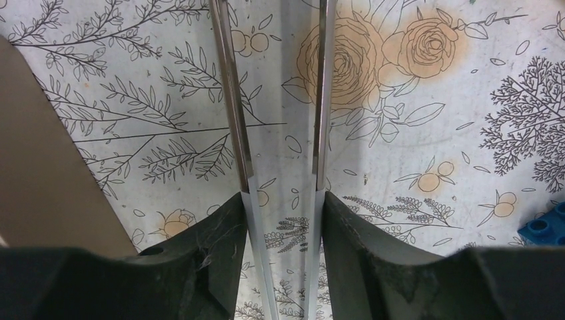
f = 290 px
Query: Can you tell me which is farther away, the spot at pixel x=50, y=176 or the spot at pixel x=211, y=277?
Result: the spot at pixel x=50, y=176
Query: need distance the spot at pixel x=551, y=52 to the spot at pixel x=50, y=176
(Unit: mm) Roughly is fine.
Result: about 233 millimeters
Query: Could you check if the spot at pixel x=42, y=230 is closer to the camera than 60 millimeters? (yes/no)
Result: no
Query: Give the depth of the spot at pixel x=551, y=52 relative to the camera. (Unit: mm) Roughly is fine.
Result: about 134 millimeters
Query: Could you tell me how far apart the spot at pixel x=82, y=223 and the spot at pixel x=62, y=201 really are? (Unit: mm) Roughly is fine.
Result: about 14 millimeters
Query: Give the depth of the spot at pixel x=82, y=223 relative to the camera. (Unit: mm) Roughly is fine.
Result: about 130 millimeters
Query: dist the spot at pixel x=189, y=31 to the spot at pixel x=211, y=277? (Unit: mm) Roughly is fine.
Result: about 104 millimeters
